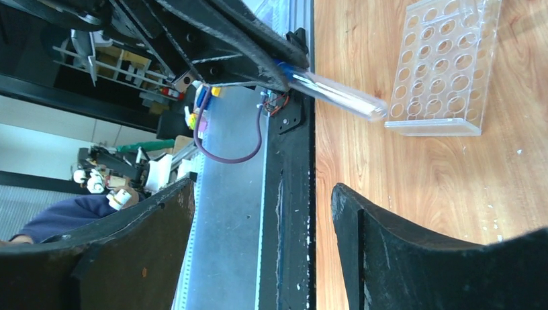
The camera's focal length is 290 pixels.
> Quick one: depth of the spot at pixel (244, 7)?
180mm
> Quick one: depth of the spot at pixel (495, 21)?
256mm
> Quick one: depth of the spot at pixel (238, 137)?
680mm
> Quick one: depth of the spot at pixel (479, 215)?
235mm
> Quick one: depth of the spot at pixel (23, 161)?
3699mm
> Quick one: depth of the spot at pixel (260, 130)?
589mm
